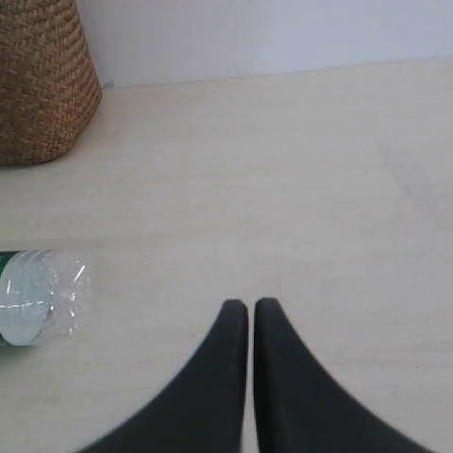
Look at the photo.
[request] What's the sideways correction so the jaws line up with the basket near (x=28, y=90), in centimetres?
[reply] left 20.6 cm
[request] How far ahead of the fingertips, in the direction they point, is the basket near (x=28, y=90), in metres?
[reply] roughly 0.348 m
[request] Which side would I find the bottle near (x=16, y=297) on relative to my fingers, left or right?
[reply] left
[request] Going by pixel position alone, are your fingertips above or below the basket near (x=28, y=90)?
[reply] below
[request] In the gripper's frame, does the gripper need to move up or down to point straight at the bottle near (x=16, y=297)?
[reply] down
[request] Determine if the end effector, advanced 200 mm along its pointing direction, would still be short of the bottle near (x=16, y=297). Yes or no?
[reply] no
